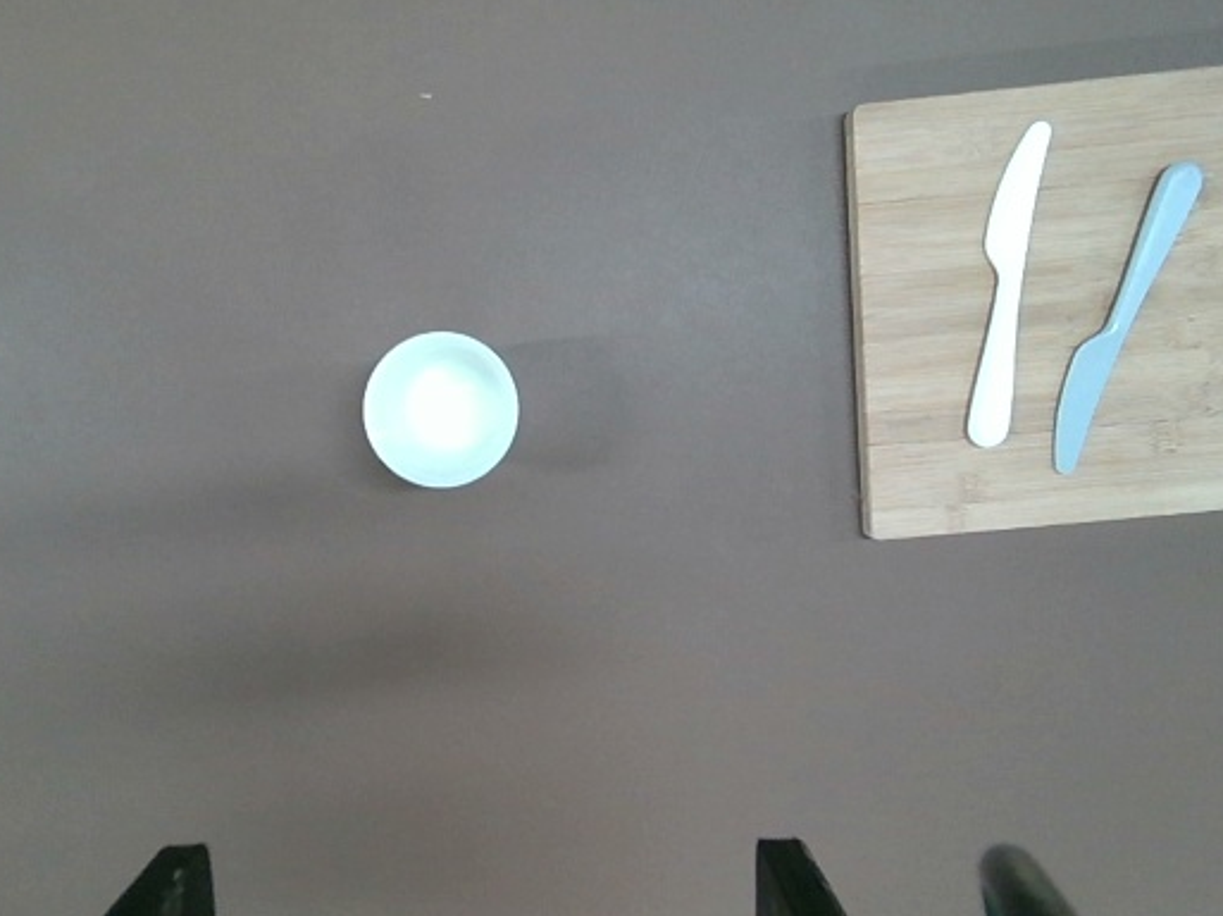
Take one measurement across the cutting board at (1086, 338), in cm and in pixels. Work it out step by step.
Real span ≈ 23.7 cm
Edges: (1065, 85), (1101, 517)
Span in the image = √((1101 − 1065)² + (517 − 85)²) = 433 px
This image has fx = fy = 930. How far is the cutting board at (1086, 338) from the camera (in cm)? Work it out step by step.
Distance = focal length × real span ÷ span in the image = 930 × 23.7 ÷ 433 = 50.9 cm
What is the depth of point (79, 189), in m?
0.516
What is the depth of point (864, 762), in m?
0.561
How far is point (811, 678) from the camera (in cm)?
55.3
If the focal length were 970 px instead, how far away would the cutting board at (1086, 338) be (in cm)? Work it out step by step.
Distance = focal length × real span ÷ span in the image = 970 × 23.7 ÷ 433 = 53.1 cm
